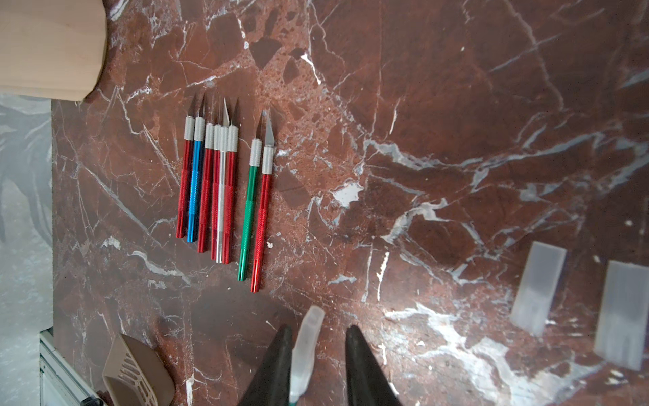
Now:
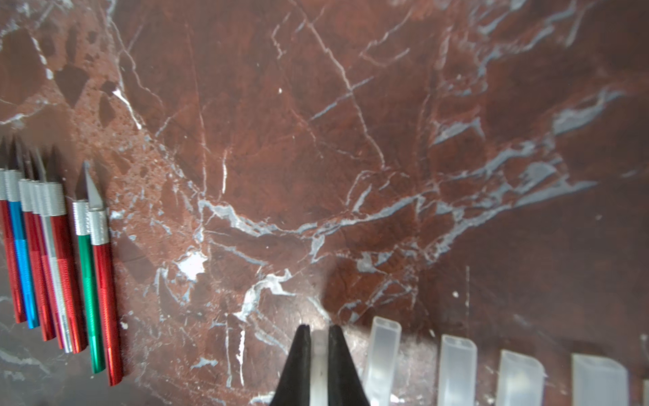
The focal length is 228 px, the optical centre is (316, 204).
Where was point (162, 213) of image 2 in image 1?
[326, 151]
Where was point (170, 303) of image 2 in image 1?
[319, 226]
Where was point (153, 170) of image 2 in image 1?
[325, 116]
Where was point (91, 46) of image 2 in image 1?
[288, 22]
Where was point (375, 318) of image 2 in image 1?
[534, 243]
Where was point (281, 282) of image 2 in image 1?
[435, 210]
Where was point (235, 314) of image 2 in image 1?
[383, 237]
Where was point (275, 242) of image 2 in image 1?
[436, 174]
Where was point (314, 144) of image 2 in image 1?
[490, 91]
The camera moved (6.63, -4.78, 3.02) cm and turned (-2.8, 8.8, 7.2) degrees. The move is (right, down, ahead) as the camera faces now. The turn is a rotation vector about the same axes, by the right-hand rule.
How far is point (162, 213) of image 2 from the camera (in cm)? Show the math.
In image 1: (326, 151)
Lens distortion: small
Corrected for the turn = (326, 151) rotated by (2.8, -8.8, -7.2) degrees = (283, 140)
Shift in x = 283 - 162 = 121 px
Pixels from centre = 283 - 316 = -33 px
Depth = (focal length × move right - pixels from centre × move ahead) / shift = (228 × 6.63 - (-33) × 3.02) / 121 = (1511.64 - (-99.66)) / 121 = 1611.3 / 121 = 13.3 cm
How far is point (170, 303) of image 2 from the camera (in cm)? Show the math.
In image 1: (319, 226)
Lens distortion: small, but non-square pixels can throw off triangulation
Estimated depth ≈ 13.9 cm
